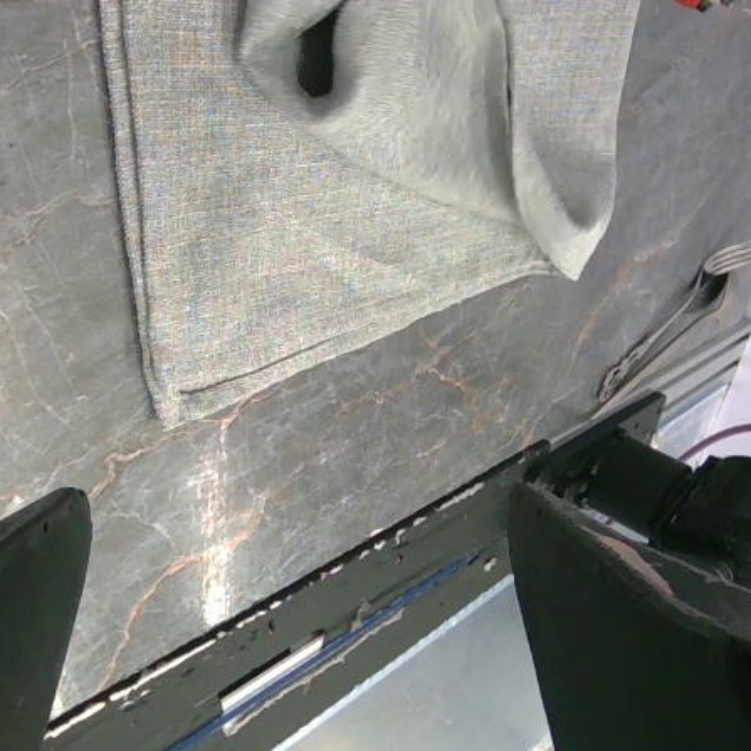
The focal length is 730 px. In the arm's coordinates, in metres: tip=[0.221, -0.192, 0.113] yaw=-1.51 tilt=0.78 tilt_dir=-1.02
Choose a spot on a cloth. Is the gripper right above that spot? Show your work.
Cloth: pixel (363, 141)
Going straight down, the gripper lands at: (63, 331)
Offset right in the picture ≈ 0.102 m
Offset up in the picture ≈ 0.044 m
Picture right, in the arm's axes = (cos(yaw), sin(yaw)) = (cos(-1.51), sin(-1.51)) = (0.061, -0.998)
Picture up, in the arm's axes = (-sin(yaw), cos(yaw)) = (0.998, 0.061)
Move = offset right × picture right + offset up × picture up = 0.102 × (0.061, -0.998) + 0.044 × (0.998, 0.061) = (0.050, -0.099) m
New position = tip + move = (0.221, -0.192) + (0.050, -0.099) = (0.271, -0.291) m
Length of the move = √(0.050² + (-0.099)²) = 0.111 m
Lined up (within 0.02 m)? 0.111 ≥ 0.02, so no
